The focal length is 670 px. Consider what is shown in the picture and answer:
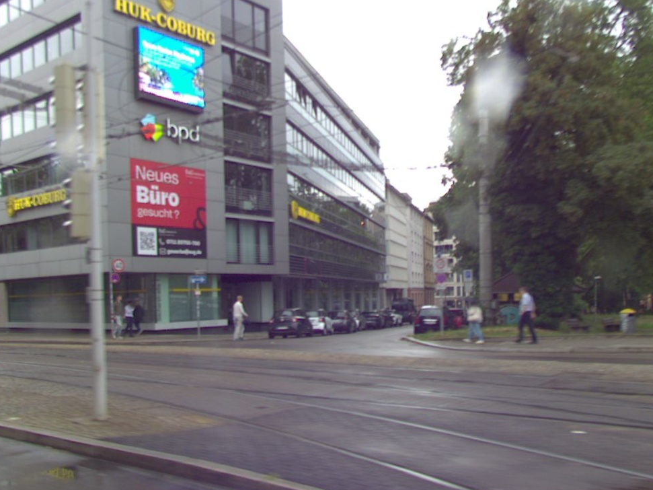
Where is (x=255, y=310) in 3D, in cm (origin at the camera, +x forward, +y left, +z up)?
(4057, 433, -389)

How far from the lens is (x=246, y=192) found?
41.9 meters

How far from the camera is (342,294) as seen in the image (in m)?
59.2

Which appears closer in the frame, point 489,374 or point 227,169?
point 489,374

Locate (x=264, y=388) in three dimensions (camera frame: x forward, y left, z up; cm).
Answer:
(1310, 123, -277)

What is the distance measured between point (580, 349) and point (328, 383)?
10251 millimetres

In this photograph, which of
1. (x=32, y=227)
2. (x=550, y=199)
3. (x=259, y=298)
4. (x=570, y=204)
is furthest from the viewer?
(x=259, y=298)

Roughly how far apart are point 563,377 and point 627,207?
13115 millimetres

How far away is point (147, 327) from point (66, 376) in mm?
16849

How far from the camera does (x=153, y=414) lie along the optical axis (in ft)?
32.9

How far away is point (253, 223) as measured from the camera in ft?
124

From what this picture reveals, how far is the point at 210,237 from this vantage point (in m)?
35.4

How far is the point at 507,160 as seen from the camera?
27.4 metres

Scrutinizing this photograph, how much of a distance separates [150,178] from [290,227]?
1030cm

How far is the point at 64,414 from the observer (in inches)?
391

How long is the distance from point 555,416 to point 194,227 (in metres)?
27.5

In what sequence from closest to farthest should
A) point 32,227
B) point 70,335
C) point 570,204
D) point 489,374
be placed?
point 489,374 < point 570,204 < point 32,227 < point 70,335

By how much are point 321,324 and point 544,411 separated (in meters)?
28.4

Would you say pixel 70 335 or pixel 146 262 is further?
pixel 70 335

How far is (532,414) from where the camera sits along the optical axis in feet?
30.1

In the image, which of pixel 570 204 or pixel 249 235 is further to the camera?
pixel 249 235

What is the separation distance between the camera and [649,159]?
23.2 meters

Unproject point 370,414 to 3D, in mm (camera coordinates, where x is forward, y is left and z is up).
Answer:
(9600, -633, -2389)
